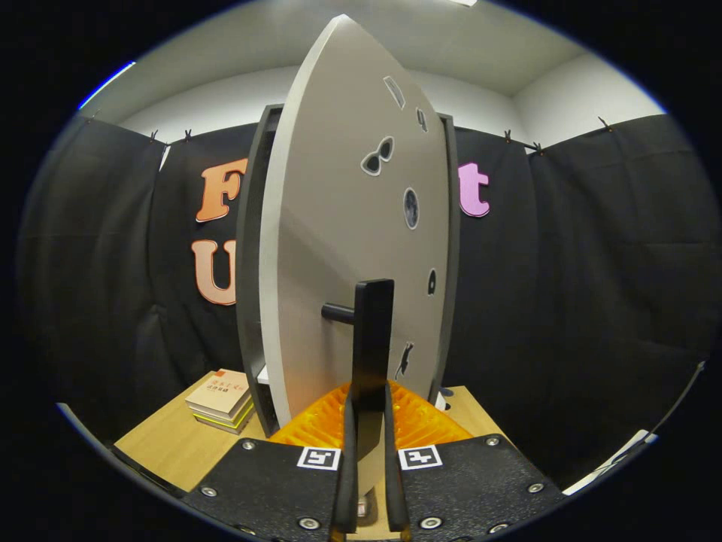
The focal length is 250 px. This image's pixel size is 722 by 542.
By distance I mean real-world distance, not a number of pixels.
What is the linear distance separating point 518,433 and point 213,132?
2.484 metres

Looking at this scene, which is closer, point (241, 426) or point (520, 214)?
point (241, 426)

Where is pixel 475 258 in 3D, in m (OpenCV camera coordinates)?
(0.489, -0.065, 0.974)

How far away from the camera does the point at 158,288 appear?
853 mm

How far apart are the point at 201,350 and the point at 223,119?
1.358 m

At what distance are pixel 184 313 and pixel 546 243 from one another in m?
1.738

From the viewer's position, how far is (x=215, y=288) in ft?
2.854

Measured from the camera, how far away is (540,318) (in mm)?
953

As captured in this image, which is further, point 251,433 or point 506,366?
point 506,366

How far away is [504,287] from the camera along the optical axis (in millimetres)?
968

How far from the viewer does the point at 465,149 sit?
968 millimetres

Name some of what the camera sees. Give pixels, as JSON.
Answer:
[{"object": "wooden table", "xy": [169, 443]}]

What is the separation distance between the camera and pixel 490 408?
38.17 inches

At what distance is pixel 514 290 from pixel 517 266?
0.128m

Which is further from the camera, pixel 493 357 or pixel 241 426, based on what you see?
pixel 493 357

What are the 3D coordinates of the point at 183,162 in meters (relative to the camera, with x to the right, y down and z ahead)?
(-0.890, -0.637, 0.876)

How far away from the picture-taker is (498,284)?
0.969 meters

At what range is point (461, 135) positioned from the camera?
38.13 inches
